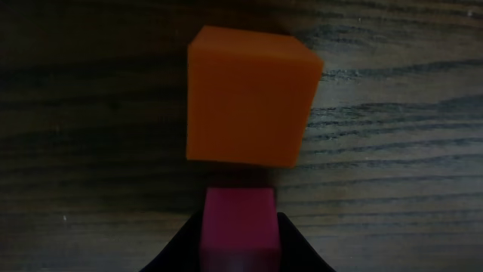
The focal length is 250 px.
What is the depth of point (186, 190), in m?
0.096
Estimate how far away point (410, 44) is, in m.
0.069
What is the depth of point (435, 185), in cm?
9.7
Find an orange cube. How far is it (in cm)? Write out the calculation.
Location: (255, 70)
Opposite edges: (188, 92), (311, 102)
Size in pixels = sqrt((311 - 188)^2 + (102 - 92)^2) = 123 px
Real size: about 2.3 cm
Distance from the camera = focal length * real size / size in pixels = 250 * 2.3 / 123 = 4.7 cm
